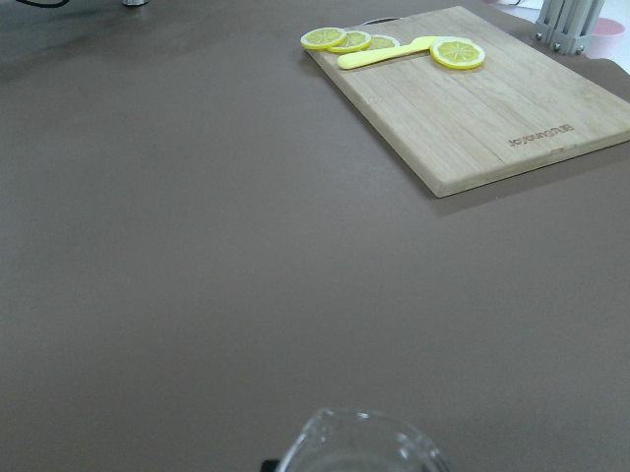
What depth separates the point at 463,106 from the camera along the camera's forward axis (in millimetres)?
455

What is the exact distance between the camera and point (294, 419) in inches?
10.15

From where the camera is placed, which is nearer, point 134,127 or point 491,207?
point 491,207

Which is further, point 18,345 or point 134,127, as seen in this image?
point 134,127

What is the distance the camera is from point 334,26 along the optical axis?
65.2 cm

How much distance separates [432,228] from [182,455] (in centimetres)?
23.6

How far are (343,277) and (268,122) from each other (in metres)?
0.22

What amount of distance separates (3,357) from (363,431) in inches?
9.17

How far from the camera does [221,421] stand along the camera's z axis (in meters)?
0.26

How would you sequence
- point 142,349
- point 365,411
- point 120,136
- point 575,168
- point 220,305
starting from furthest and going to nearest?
point 120,136 → point 575,168 → point 220,305 → point 142,349 → point 365,411

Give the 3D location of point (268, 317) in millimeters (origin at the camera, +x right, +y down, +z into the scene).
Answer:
(-32, 56, 307)

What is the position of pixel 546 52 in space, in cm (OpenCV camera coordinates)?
(28.2, -22.3, 55.5)

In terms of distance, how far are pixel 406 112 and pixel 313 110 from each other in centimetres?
10.1

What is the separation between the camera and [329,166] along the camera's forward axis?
42.2 cm

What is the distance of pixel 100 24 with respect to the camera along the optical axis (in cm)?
68.5

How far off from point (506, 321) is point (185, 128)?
35.6 centimetres

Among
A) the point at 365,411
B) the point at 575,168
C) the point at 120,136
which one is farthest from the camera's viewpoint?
the point at 120,136

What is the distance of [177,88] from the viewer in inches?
21.11

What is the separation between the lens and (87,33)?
66.2 centimetres

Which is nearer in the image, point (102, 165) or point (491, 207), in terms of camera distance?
point (491, 207)

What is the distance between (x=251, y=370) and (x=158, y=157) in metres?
0.25

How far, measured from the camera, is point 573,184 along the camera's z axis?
0.39 metres

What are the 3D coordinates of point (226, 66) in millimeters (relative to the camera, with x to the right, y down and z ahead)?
(-112, -211, 572)
